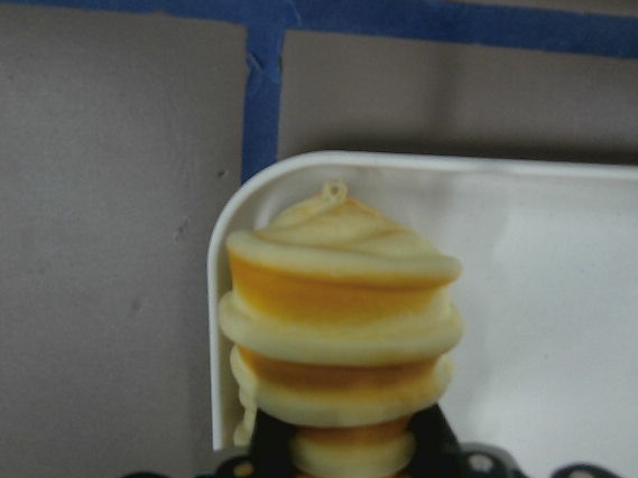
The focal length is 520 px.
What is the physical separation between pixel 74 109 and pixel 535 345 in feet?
0.498

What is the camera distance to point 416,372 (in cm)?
13.4

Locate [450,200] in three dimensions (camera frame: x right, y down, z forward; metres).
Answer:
(0.036, -0.011, 0.146)

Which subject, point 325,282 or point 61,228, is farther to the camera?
point 61,228

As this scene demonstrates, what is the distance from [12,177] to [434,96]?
4.86 inches

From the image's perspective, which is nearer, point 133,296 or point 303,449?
point 303,449

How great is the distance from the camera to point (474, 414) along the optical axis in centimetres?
17.0

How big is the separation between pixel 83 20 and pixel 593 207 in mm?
147

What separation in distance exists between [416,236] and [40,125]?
111 mm

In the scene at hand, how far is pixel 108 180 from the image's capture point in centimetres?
15.1

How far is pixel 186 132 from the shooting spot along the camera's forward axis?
145mm

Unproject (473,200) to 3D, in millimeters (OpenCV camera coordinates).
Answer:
(43, -11, 146)

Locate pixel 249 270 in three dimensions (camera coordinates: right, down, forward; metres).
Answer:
(-0.017, 0.008, 0.131)

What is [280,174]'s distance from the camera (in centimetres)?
13.8

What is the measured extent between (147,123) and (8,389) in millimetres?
108

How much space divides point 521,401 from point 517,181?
72mm

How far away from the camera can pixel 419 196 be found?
0.146 meters

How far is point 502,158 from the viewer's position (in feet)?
0.472

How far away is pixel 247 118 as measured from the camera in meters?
0.143

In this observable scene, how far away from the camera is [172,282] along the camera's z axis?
0.529 feet

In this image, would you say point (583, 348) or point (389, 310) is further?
point (583, 348)
